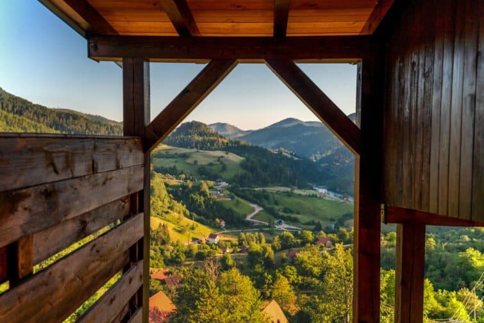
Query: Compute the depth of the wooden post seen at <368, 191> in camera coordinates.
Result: ~2.10 metres
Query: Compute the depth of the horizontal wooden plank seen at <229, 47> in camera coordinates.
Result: ~2.12 metres
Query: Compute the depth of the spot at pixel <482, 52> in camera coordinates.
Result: ~1.78 metres
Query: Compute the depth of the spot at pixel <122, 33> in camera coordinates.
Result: ~2.16 metres
